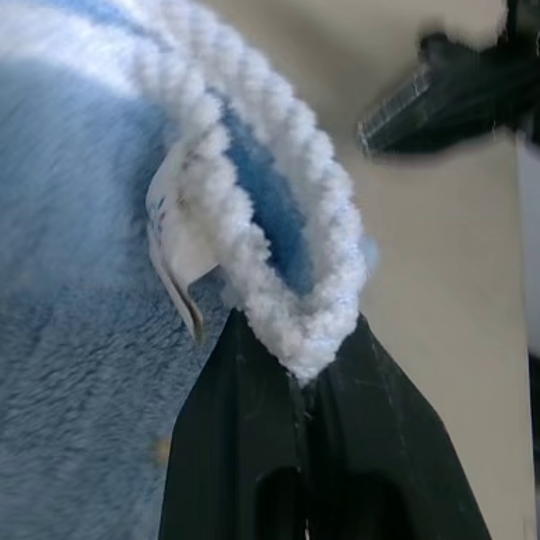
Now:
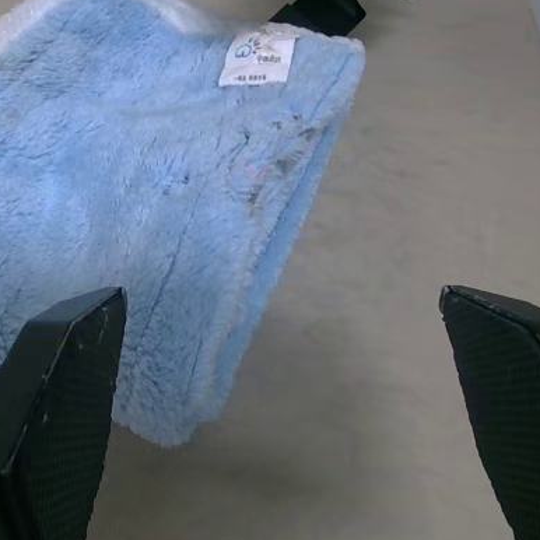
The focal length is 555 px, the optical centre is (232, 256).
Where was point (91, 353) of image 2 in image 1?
on the gripper
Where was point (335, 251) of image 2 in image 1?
hidden
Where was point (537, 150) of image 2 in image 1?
[477, 338]
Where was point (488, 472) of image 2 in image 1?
on the gripper
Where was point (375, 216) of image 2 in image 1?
hidden
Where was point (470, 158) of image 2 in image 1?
[425, 336]
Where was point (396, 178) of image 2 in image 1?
hidden
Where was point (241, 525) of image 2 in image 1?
out of view
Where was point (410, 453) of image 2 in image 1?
out of view
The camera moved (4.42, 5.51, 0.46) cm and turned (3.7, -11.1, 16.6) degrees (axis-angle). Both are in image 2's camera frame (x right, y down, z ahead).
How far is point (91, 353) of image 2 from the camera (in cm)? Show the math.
In image 1: it moves with the camera, so can't triangulate
Depth by eye ≈ 8.3 cm
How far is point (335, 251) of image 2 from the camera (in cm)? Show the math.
In image 1: hidden, so can't triangulate
Depth by eye ≈ 17.8 cm
